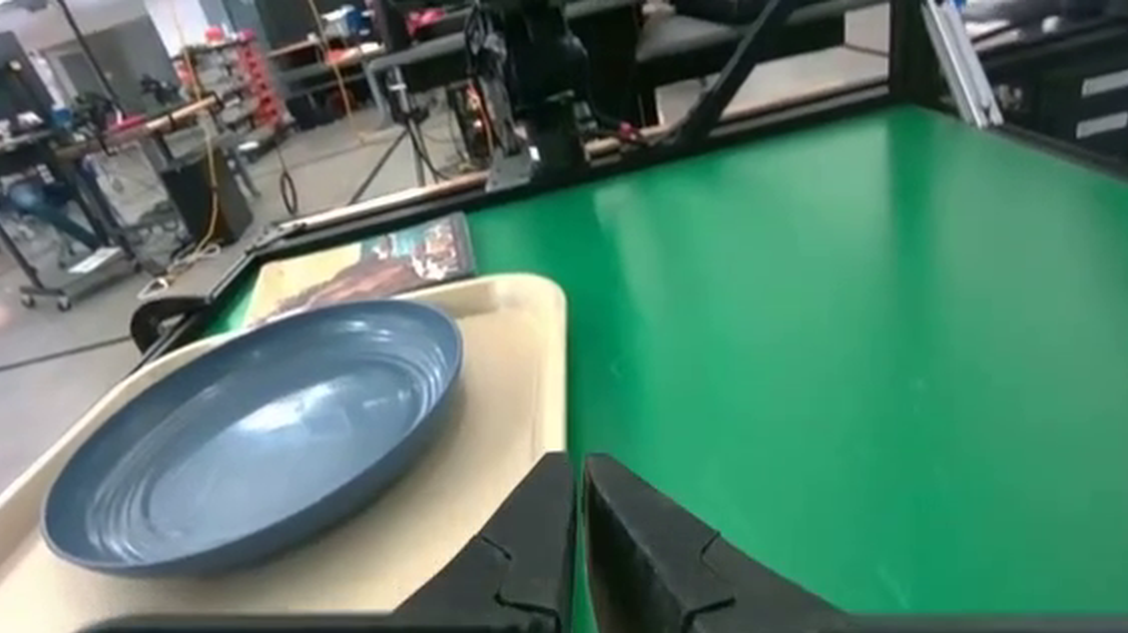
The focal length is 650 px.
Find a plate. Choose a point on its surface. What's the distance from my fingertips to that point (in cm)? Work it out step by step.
Where the fingertips would meet: pixel (578, 481), depth ≈ 11.0 cm
Plate: pixel (275, 433), depth ≈ 49.8 cm
Forward = object depth - fingertip depth = 49.8 - 11.0 = 38.8 cm
Right of the fingertips ≈ -19.7 cm
Down from the fingertips ≈ 3.2 cm
Straight-line distance = √(forward² + right² + down²) = √(38.8² + (-19.7)² + 3.2²) = 43.6 cm
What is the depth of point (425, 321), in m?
0.529
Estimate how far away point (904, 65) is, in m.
0.766
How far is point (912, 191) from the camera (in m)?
0.589
